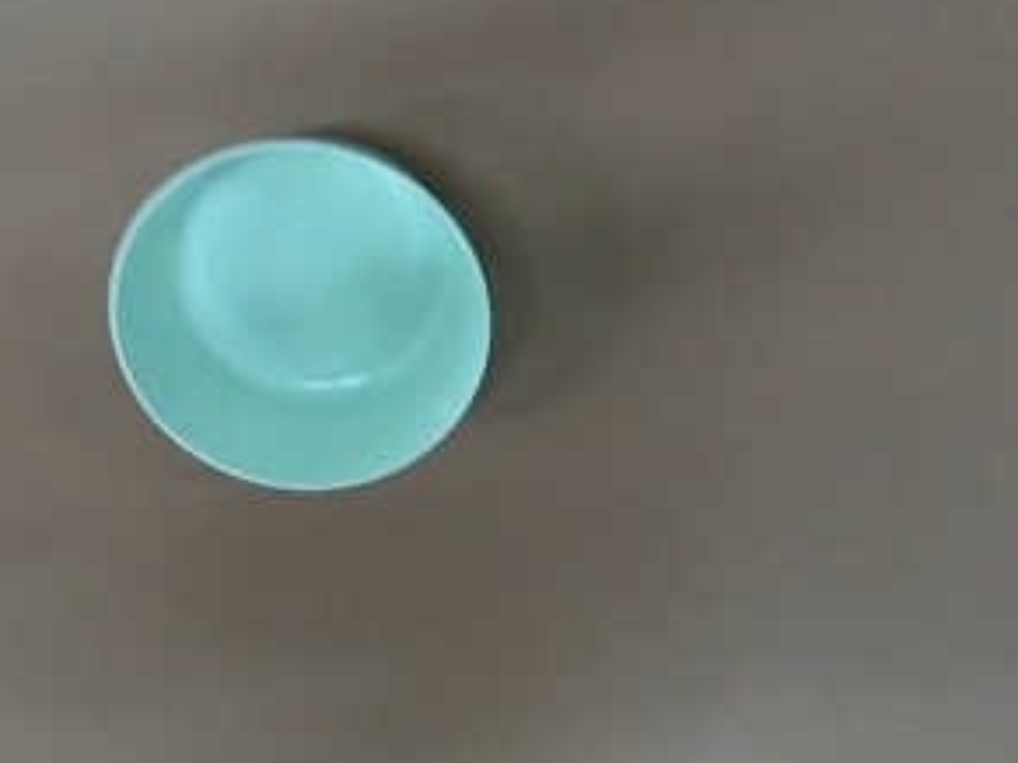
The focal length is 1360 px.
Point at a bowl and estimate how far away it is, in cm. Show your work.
Location: (299, 302)
Opposite edges: (110, 315), (488, 315)
Apparent size = 488 - 110 = 378 px
Physical size ≈ 12.5 cm
Depth = focal length · physical size / apparent size = 1360 · 12.5 / 378 = 45.0 cm
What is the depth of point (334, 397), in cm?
47.6
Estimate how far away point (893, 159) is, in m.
0.44
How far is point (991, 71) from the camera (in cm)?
43.1
